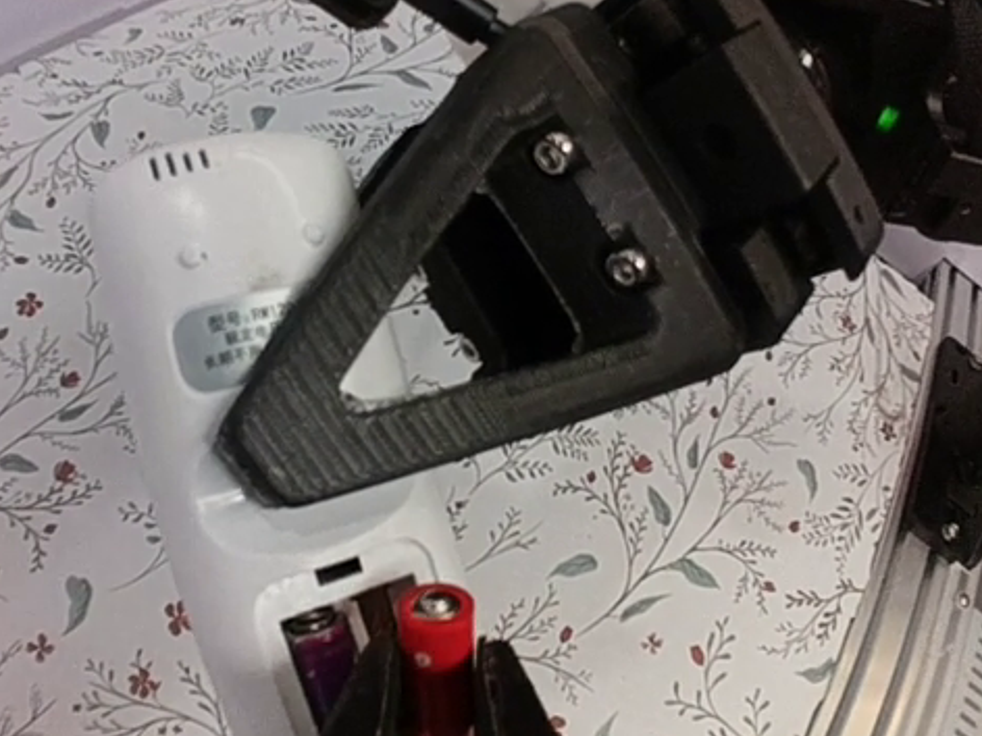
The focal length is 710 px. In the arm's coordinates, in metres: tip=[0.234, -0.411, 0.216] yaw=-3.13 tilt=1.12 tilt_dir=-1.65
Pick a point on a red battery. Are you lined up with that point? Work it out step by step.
Red battery: pixel (435, 614)
Where the gripper would land if it went straight down: (439, 675)
Gap right in the image ≈ -0.003 m
Gap up in the image ≈ 0.005 m
Image right, in the arm's axes = (cos(yaw), sin(yaw)) = (cos(-3.13), sin(-3.13)) = (-1.000, -0.012)
Image up, in the arm's axes = (-sin(yaw), cos(yaw)) = (0.012, -1.000)
Move = gap right × image right + gap up × image up = -0.003 × (-1.000, -0.012) + 0.005 × (0.012, -1.000) = (0.003, -0.005) m
Goal = tip + move = (0.234, -0.411) + (0.003, -0.005) = (0.237, -0.416) m
Length of the move = √(0.003² + (-0.005)²) = 0.006 m
Lined up (within 0.02 m)? 0.006 < 0.02, so yes
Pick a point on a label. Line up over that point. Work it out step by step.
Label: pixel (223, 337)
Where the gripper would land if it went straight down: (439, 675)
Gap right in the image ≈ -0.035 m
Gap up in the image ≈ 0.038 m
Image right, in the arm's axes = (cos(yaw), sin(yaw)) = (cos(-3.13), sin(-3.13)) = (-1.000, -0.012)
Image up, in the arm's axes = (-sin(yaw), cos(yaw)) = (0.012, -1.000)
Move = gap right × image right + gap up × image up = -0.035 × (-1.000, -0.012) + 0.038 × (0.012, -1.000) = (0.035, -0.038) m
Goal = tip + move = (0.234, -0.411) + (0.035, -0.038) = (0.269, -0.449) m
Length of the move = √(0.035² + (-0.038)²) = 0.052 m
Already lined up (within 0.02 m)? 0.052 ≥ 0.02, so no
